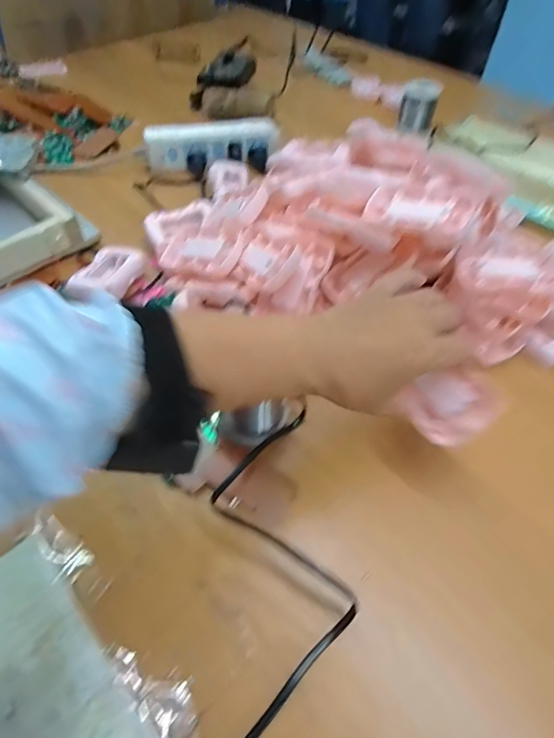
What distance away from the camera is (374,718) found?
0.799 ft

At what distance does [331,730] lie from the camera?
0.780 ft

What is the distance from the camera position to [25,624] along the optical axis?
25.9cm

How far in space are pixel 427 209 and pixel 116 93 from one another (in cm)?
74.8

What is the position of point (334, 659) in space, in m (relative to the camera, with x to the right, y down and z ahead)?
(0.036, 0.178, 0.261)

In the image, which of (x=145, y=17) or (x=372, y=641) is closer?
(x=372, y=641)

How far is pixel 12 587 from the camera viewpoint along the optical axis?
0.271 m

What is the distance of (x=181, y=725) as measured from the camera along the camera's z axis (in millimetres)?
235

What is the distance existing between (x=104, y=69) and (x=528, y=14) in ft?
5.968

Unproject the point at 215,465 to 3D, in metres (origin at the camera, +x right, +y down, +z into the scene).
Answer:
(-0.047, 0.074, 0.325)

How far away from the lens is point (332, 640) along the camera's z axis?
0.264 m

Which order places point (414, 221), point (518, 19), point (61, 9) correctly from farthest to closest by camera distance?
point (518, 19), point (61, 9), point (414, 221)

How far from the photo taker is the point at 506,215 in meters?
0.551

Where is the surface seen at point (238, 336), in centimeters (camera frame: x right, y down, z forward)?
(-2.0, -1.7, 22.0)

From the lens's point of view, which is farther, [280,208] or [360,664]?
[280,208]

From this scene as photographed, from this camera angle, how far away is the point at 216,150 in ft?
1.994

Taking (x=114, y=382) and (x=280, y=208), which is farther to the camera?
(x=280, y=208)

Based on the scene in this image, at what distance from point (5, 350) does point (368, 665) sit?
26.7 centimetres

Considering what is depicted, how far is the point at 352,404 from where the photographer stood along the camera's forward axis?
0.254 meters

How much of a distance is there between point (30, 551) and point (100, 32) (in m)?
1.198

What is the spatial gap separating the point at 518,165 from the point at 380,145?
30.6cm

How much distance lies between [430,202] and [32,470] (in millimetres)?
367

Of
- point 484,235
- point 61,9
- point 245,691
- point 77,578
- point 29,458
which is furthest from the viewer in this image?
point 61,9
